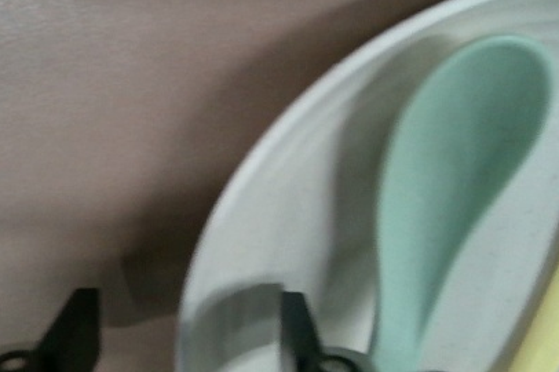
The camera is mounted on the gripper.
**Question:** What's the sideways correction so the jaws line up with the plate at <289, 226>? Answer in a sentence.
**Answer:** Laterally, the plate at <289, 226> lies away from the gripper tips by 2.9cm to the right.

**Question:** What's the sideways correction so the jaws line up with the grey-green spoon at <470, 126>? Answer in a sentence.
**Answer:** Laterally, the grey-green spoon at <470, 126> lies away from the gripper tips by 7.2cm to the right.

